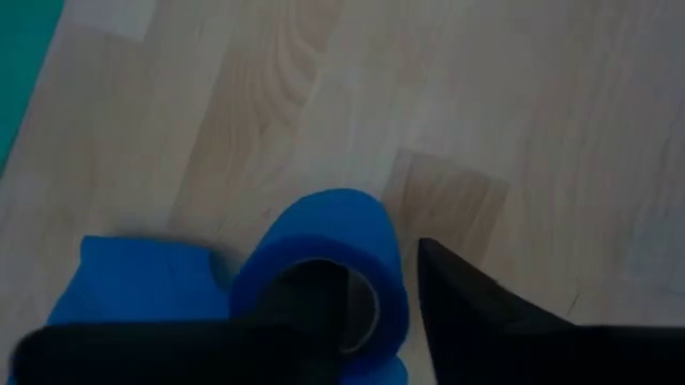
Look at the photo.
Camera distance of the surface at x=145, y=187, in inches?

approx. 6.1 in

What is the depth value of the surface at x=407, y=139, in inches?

approx. 5.3 in

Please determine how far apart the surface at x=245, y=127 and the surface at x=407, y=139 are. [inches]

approx. 2.7 in

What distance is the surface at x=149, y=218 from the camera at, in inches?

approx. 6.1 in

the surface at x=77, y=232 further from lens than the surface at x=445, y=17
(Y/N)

Y

